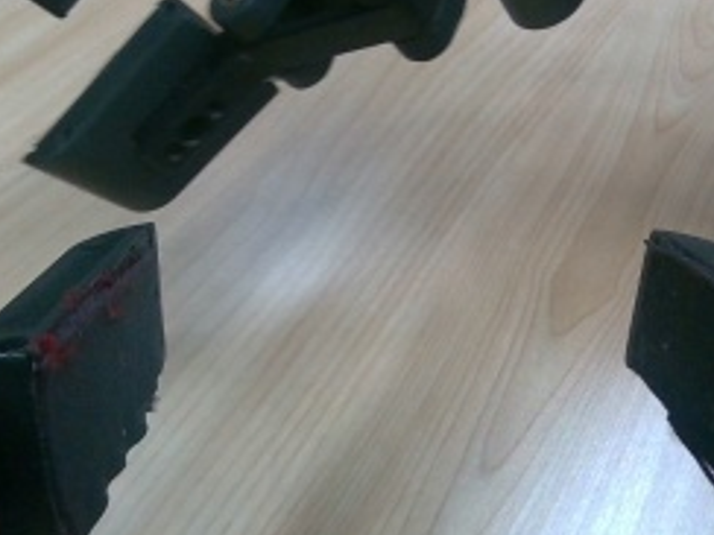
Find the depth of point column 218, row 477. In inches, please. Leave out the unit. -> 7.7
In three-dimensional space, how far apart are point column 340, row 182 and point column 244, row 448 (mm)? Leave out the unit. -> 116
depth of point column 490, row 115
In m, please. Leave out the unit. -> 0.293
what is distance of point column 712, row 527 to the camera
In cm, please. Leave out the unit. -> 20.0
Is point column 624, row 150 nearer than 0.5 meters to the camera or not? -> Yes
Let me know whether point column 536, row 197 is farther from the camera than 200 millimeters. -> Yes
